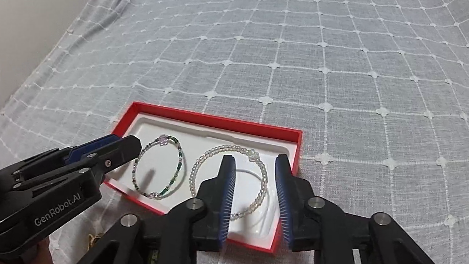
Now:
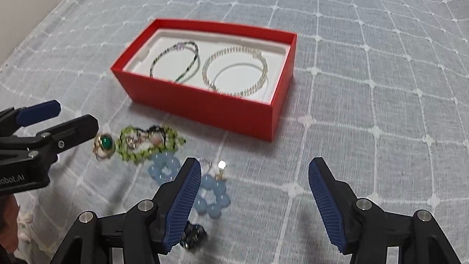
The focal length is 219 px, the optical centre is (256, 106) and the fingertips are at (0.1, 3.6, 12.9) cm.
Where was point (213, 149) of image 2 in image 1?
out of view
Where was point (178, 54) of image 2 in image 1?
[161, 153]
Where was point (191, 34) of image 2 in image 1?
[174, 125]
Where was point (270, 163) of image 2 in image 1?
out of view
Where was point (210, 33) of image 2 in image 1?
[196, 125]
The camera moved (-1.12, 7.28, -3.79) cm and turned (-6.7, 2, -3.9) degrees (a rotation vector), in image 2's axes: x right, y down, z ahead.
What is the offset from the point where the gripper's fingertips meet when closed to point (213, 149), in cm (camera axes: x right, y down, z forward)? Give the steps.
Same point in image 1: out of view, so can't triangulate
Estimated depth ≈ 19.8 cm
Right of the camera ≈ -4.0 cm
Down from the camera ≈ 4.0 cm
Offset = (right, down, depth) - fingertips = (-4.0, 4.0, 19.8) - (0.1, 3.6, 12.9) = (-4.1, 0.4, 6.9) cm
Would the fingertips close on that exact spot? no
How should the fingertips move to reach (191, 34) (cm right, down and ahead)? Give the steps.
Same point in image 1: (174, 125)
Lens distortion: too large to triangulate
Estimated depth ≈ 23.7 cm
Right of the camera ≈ -7.6 cm
Down from the camera ≈ -8.4 cm
Offset = (right, down, depth) - fingertips = (-7.6, -8.4, 23.7) - (0.1, 3.6, 12.9) = (-7.7, -12.0, 10.8) cm
Would the fingertips close on that exact spot? no
